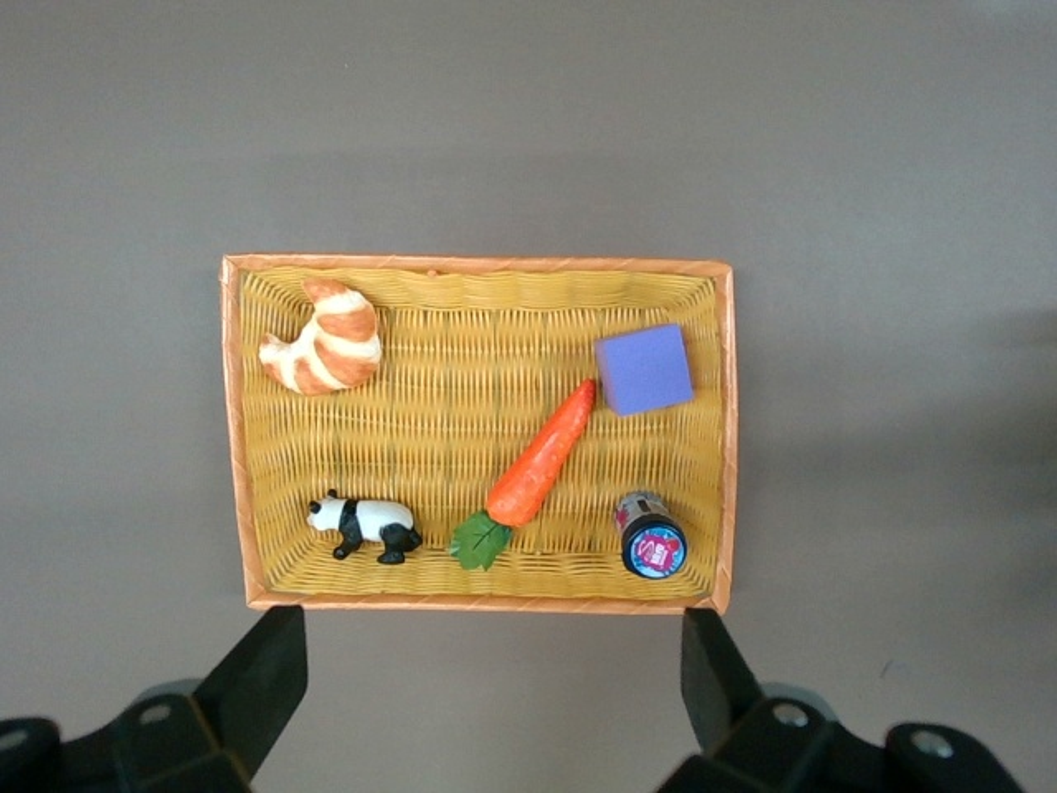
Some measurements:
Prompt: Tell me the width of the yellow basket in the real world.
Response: 276 millimeters.

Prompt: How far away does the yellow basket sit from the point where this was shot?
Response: 552 millimeters.

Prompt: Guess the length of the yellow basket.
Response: 395 millimeters.

